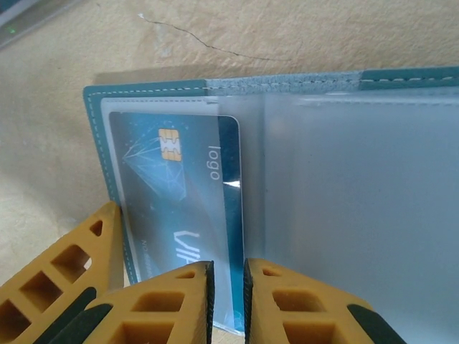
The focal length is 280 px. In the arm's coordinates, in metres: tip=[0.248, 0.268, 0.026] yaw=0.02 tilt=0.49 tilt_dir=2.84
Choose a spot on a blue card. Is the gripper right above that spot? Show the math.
Blue card: pixel (177, 161)
Going straight down, the gripper lands at: (238, 260)
Offset right in the image ≈ -0.022 m
Offset up in the image ≈ 0.033 m
Image right, in the arm's axes = (cos(yaw), sin(yaw)) = (cos(0.02), sin(0.02)) = (1.000, 0.020)
Image up, in the arm's axes = (-sin(yaw), cos(yaw)) = (-0.020, 1.000)
Move = offset right × image right + offset up × image up = -0.022 × (1.000, 0.020) + 0.033 × (-0.020, 1.000) = (-0.023, 0.033) m
Target = tip + move = (0.248, 0.268) + (-0.023, 0.033) = (0.225, 0.301) m
Length of the move = √((-0.023)² + 0.033²) = 0.040 m
Lined up (within 0.02 m)? 0.040 ≥ 0.02, so no
